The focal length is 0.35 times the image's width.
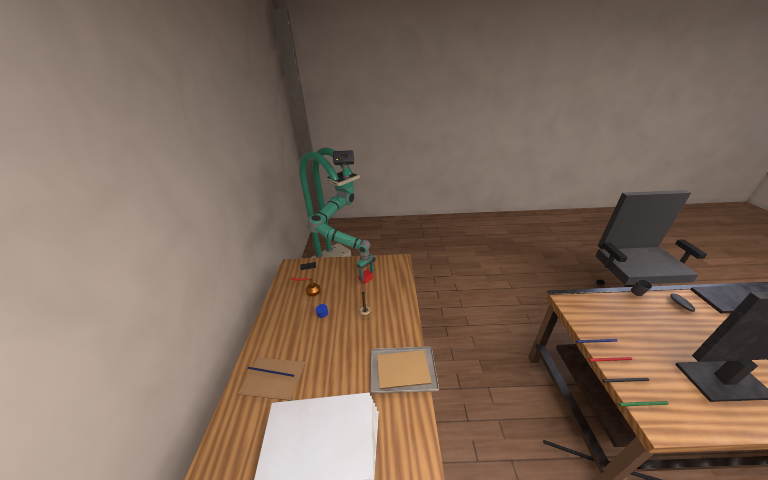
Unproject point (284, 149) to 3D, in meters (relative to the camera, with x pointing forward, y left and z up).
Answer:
(3.278, 1.133, 1.030)

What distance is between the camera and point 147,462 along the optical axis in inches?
51.03

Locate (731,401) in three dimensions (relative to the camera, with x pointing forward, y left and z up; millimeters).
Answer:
(1405, -1695, -788)

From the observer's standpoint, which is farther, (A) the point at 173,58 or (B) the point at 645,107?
(B) the point at 645,107

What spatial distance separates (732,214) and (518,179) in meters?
3.184

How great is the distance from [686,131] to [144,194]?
5.982 m

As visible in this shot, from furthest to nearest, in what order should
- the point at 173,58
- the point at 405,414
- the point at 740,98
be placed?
the point at 740,98 > the point at 173,58 > the point at 405,414

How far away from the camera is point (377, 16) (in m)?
3.176

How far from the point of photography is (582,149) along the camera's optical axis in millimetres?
4043

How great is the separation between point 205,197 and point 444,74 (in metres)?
3.062

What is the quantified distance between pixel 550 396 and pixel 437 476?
4.712 feet

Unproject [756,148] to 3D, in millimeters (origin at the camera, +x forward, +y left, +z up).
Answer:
(4077, -5274, 1296)

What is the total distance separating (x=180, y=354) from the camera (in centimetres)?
152.7

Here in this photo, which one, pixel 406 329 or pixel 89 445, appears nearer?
pixel 89 445

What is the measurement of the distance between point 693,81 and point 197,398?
6.026 metres

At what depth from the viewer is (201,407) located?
167.7cm

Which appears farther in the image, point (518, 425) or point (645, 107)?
point (645, 107)

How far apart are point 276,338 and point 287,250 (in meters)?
1.550

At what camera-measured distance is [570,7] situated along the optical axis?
10.369 feet

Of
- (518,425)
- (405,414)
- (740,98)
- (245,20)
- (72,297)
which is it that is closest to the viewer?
(72,297)

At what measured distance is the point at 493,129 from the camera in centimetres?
387.1

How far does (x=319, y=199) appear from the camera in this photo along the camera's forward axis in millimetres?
2794

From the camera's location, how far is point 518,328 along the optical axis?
271.8 centimetres
